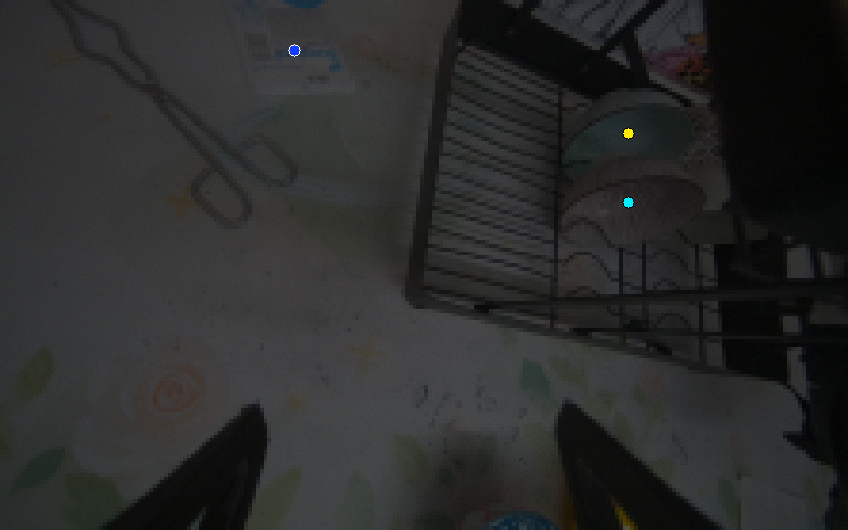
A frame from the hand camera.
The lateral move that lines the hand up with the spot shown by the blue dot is 0.109 m to the left.
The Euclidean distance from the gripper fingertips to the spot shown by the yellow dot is 0.371 m.
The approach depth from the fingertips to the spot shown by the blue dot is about 0.271 m.
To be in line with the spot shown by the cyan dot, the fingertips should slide 0.230 m to the right.
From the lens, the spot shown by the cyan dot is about 0.315 m away.
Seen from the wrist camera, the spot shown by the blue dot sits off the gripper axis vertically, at 0.123 m up.
